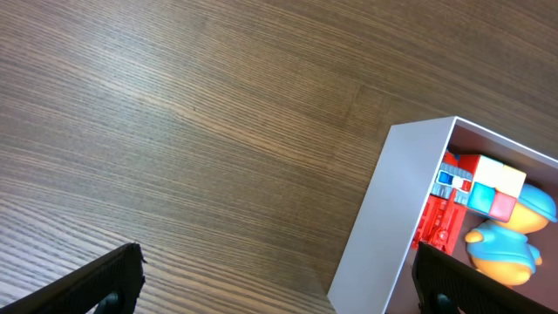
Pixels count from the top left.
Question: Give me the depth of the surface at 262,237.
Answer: 280 millimetres

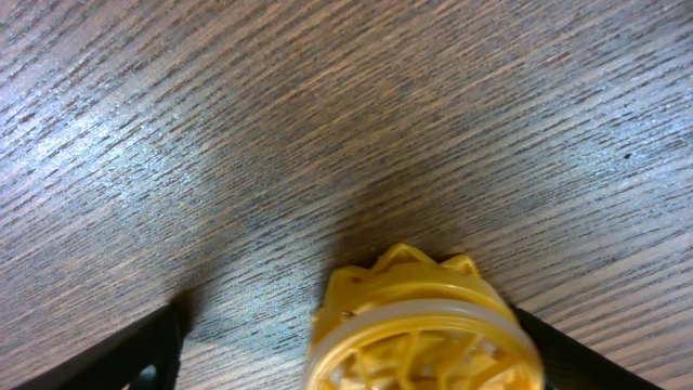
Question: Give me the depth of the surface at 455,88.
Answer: 72 millimetres

